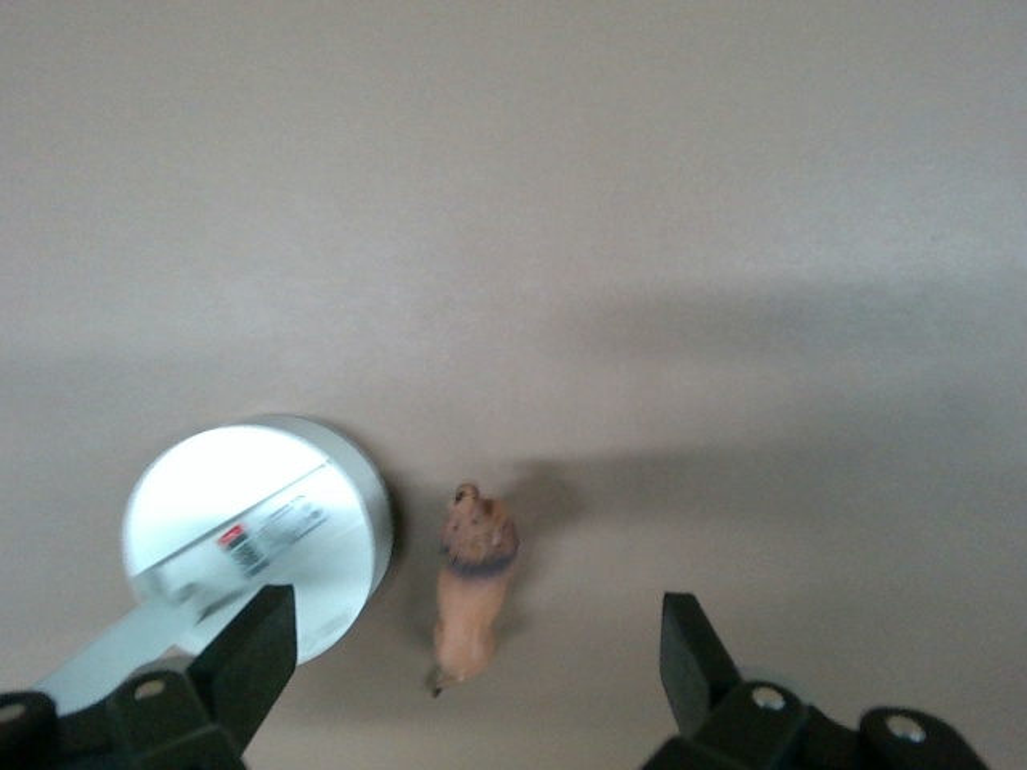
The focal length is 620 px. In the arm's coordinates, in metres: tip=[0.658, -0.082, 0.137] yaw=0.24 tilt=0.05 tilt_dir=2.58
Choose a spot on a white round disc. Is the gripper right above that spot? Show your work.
White round disc: at (265, 522)
Spot straight below the gripper: (500, 536)
Gap right in the image ≈ -0.113 m
Gap up in the image ≈ -0.003 m
Image right, in the arm's axes = (cos(yaw), sin(yaw)) = (cos(0.24), sin(0.24)) = (0.971, 0.238)
Image up, in the arm's axes = (-sin(yaw), cos(yaw)) = (-0.238, 0.971)
Move = gap right × image right + gap up × image up = -0.113 × (0.971, 0.238) + (-0.003) × (-0.238, 0.971) = (-0.109, -0.030) m
New position = tip + move = (0.658, -0.082) + (-0.109, -0.030) = (0.549, -0.112) m
Length of the move = √((-0.109)² + (-0.030)²) = 0.113 m
Lined up (within 0.02 m)? 0.113 ≥ 0.02, so no
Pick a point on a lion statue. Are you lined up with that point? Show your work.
Lion statue: at (477, 579)
Spot straight below the gripper: (500, 536)
Gap right in the image ≈ -0.010 m
Gap up in the image ≈ -0.018 m
Image right, in the arm's axes = (cos(yaw), sin(yaw)) = (cos(0.24), sin(0.24)) = (0.971, 0.238)
Image up, in the arm's axes = (-sin(yaw), cos(yaw)) = (-0.238, 0.971)
Move = gap right × image right + gap up × image up = -0.010 × (0.971, 0.238) + (-0.018) × (-0.238, 0.971) = (-0.005, -0.020) m
New position = tip + move = (0.658, -0.082) + (-0.005, -0.020) = (0.653, -0.102) m
Length of the move = √((-0.005)² + (-0.020)²) = 0.021 m
Lined up (within 0.02 m)? 0.021 ≥ 0.02, so no
